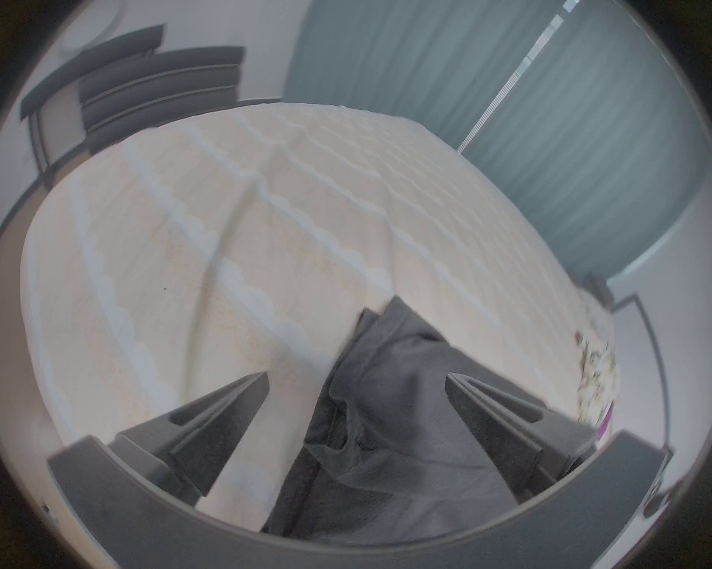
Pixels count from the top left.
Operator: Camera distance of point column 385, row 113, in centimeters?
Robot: Roughly 118.0 cm.
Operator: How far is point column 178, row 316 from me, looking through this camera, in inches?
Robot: Its depth is about 3.4 in.
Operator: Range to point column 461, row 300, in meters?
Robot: 0.199 m or so.
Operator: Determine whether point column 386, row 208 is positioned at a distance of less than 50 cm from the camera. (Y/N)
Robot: Y.
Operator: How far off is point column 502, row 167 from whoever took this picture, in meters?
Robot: About 1.004 m from the camera.
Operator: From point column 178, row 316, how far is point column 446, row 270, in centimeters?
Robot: About 24.6 cm, straight-line.
